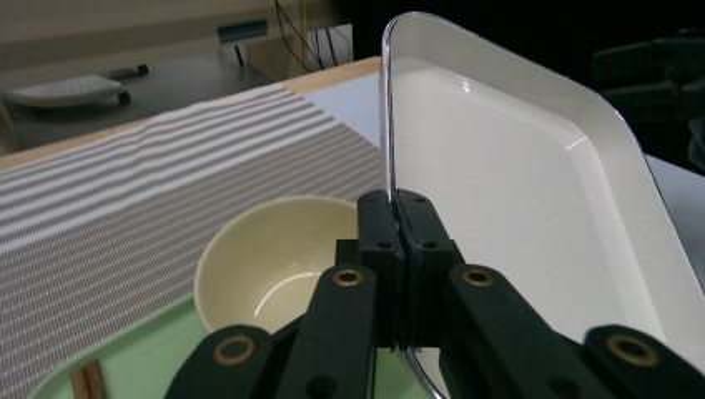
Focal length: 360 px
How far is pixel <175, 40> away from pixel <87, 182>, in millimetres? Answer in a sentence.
The real-world distance between pixel <175, 40> and pixel <87, 182> is approximately 1195 mm.
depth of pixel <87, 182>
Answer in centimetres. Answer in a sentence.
In this image, the depth of pixel <87, 182> is roughly 35.5 cm.
